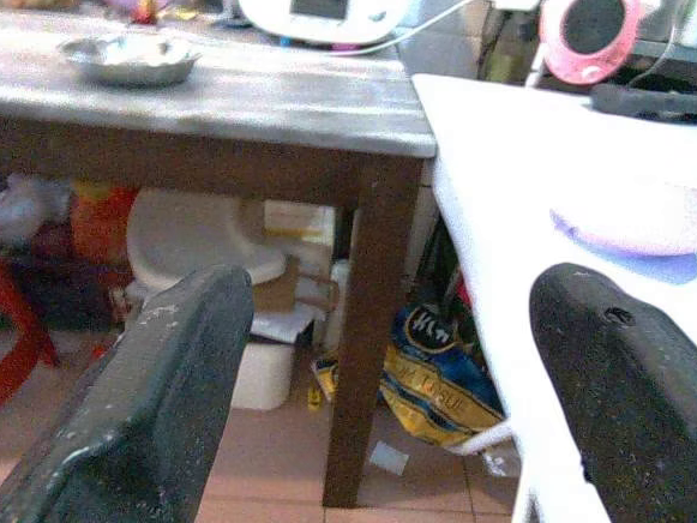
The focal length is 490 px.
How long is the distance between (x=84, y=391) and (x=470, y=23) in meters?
1.100

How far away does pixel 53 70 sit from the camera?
522 millimetres

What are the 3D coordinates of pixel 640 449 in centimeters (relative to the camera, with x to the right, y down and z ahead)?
(4.0, 2.6, 6.6)

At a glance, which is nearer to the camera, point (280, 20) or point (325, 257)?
point (280, 20)

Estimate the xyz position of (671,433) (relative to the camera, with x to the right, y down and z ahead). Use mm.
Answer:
(41, 22, 60)

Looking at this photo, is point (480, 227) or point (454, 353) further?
point (454, 353)

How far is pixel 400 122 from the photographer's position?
494 millimetres

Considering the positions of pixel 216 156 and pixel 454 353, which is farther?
pixel 454 353

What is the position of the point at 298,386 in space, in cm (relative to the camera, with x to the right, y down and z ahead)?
(-10.6, 26.6, 104.3)

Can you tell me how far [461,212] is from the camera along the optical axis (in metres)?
0.359

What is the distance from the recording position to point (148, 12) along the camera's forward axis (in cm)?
79.8

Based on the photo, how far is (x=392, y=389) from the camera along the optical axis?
0.865 metres

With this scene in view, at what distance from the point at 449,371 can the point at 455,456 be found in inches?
8.39

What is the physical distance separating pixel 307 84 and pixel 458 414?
56.9cm

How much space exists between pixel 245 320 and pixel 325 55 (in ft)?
2.270

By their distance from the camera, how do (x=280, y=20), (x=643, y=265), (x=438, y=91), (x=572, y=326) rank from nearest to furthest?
(x=572, y=326) < (x=643, y=265) < (x=438, y=91) < (x=280, y=20)

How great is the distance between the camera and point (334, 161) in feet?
1.536

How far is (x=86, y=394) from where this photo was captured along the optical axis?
6.1 centimetres

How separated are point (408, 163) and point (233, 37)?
457 millimetres

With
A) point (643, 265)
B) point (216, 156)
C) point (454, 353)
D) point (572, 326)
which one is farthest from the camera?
point (454, 353)

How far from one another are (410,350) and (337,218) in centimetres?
33.6

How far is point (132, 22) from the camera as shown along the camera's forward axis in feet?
2.613

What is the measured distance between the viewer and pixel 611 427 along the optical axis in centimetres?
7.3
